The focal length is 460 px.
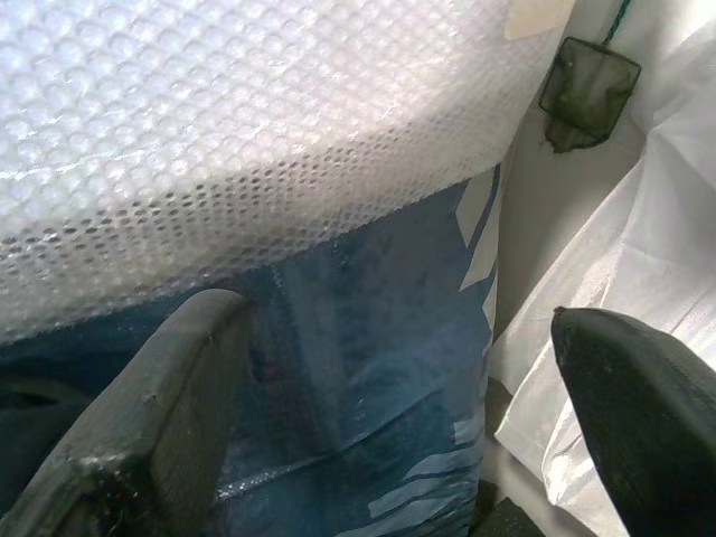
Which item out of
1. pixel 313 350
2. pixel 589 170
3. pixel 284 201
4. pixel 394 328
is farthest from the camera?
pixel 589 170

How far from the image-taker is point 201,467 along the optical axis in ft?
0.234

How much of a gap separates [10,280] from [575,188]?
0.503m

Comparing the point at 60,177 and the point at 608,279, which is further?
the point at 608,279

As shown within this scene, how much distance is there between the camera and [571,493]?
1.490 ft

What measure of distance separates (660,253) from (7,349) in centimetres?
44.4

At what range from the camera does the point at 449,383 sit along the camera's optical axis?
468 millimetres

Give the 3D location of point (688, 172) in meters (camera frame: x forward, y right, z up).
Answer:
(0.324, 0.237, 0.069)

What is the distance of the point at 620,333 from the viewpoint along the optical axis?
7.8 centimetres

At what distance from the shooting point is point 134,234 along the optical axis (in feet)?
0.698

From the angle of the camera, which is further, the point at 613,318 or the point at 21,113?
the point at 21,113

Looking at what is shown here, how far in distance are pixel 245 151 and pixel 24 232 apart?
3.89 inches

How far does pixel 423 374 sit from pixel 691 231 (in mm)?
251

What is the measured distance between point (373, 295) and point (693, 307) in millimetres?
256

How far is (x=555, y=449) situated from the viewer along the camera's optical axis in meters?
0.466

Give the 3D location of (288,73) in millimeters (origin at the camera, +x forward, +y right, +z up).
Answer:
(203, -33, 88)

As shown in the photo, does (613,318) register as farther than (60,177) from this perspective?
No

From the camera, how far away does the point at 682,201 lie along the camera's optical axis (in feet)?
1.098

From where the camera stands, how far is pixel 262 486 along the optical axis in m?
0.371

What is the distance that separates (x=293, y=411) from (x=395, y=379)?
106 mm

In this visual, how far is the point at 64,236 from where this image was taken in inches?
7.74

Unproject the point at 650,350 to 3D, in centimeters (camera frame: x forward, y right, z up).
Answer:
(7.1, 4.6, -1.3)

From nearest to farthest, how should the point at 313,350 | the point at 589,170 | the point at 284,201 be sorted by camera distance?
the point at 284,201
the point at 313,350
the point at 589,170
